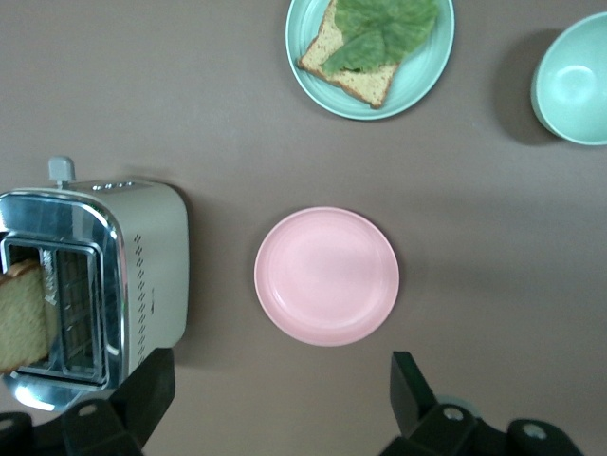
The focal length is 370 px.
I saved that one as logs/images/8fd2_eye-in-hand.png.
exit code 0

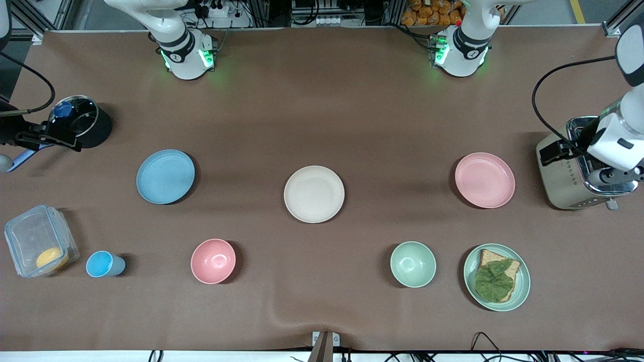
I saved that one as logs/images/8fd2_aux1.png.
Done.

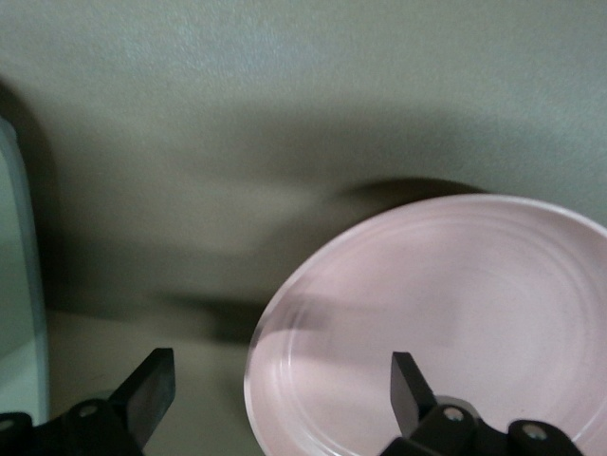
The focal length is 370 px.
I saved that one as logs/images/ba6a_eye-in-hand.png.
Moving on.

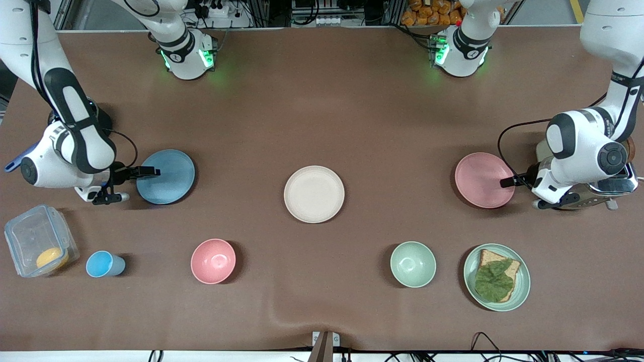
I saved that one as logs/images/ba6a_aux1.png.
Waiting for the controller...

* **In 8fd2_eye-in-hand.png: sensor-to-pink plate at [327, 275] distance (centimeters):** 52
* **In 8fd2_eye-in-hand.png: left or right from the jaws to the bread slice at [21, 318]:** left
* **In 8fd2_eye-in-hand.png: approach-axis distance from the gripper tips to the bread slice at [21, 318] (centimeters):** 21
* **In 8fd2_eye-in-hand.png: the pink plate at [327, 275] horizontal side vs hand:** right
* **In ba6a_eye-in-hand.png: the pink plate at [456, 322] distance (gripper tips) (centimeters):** 9
